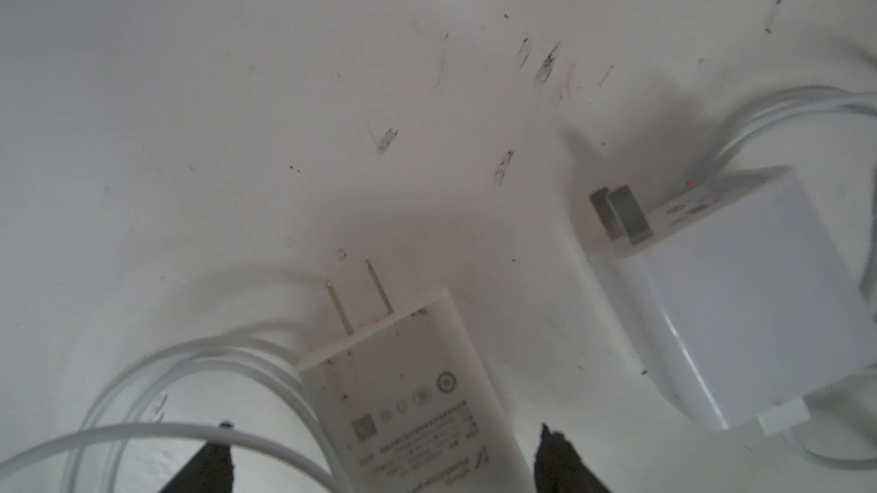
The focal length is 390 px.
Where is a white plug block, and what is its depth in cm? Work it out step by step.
Position in the image: (400, 391)
Opposite edges: (346, 472), (499, 403)
Apparent size = √((499 − 346)² + (472 − 403)²) = 168 px
Physical size ≈ 4.3 cm
Depth = focal length × physical size ÷ apparent size = 390 × 4.3 ÷ 168 = 10.0 cm
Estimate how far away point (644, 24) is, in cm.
13.8
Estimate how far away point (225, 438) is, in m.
0.121
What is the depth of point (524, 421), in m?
0.127
